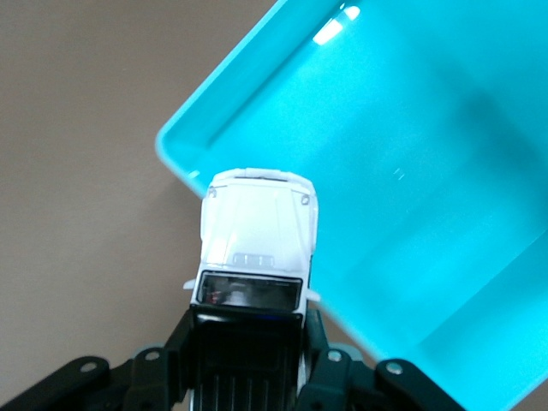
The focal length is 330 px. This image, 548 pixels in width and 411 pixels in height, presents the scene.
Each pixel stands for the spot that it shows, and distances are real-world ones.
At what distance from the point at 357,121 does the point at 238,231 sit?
8.47 inches

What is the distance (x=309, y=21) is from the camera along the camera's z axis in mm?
265

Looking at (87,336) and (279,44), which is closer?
(279,44)

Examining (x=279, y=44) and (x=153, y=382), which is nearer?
(x=153, y=382)

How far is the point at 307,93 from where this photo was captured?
0.996ft

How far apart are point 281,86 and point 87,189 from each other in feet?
0.67

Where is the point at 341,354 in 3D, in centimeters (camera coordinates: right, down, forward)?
(2.3, 5.2, 11.5)

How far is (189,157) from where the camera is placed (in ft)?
0.84

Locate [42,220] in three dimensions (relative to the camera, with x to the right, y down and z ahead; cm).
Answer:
(-22.4, 1.3, 31.5)

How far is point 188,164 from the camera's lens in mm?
243

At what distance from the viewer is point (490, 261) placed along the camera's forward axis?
1.097 feet

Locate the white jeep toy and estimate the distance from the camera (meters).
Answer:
(257, 235), 0.135 meters

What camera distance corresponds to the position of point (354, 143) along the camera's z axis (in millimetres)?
312

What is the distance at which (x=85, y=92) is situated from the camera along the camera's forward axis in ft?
0.98

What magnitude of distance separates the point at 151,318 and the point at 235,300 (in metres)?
0.24

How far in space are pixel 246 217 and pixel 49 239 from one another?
10.91 inches

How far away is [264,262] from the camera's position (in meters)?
0.13

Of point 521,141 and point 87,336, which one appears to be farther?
point 87,336
